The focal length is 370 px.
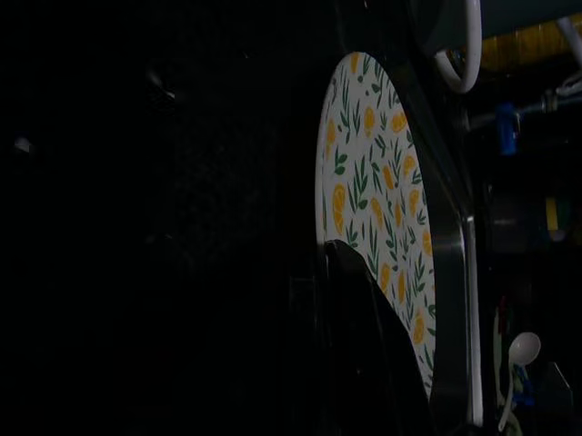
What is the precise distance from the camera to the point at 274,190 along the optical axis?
102 millimetres

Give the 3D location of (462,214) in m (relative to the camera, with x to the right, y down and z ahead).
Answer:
(0.302, 0.001, 0.652)

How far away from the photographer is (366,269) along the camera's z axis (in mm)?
87

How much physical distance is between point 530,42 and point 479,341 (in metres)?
0.47

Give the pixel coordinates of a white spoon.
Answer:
(520, 355)

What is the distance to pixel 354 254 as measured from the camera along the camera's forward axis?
9.2 centimetres

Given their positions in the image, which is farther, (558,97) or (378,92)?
(558,97)

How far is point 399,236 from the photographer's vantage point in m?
0.22

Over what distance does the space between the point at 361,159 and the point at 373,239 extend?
0.134 ft

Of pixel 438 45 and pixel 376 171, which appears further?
pixel 438 45

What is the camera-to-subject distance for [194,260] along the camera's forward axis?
8.4 cm

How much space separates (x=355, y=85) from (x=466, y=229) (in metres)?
0.60

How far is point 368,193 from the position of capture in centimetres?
18.2

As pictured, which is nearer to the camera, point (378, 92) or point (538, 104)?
point (378, 92)

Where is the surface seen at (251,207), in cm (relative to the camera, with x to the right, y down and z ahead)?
(-1.3, -0.2, 11.5)

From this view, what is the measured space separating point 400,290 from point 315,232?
14.6 cm

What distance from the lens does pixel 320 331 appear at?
73mm

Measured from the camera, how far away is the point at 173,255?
0.08 m
